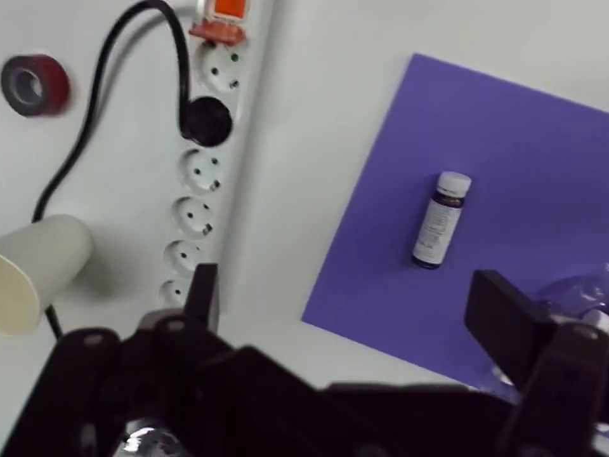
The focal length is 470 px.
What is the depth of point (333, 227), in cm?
41.2
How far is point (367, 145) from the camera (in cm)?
37.6
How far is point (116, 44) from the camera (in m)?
0.387
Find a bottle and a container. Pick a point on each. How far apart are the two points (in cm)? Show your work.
Bottle: at (437, 226), depth: about 36.3 cm
Container: at (590, 288), depth: about 38.0 cm
Gap in the image plane: about 14.0 cm
Depth gap = 38.0 - 36.3 = 1.7 cm
Total distance = sqrt(gap in the image plane^2 + depth gap^2) = sqrt(14.0^2 + 1.7^2) = 14.1 cm
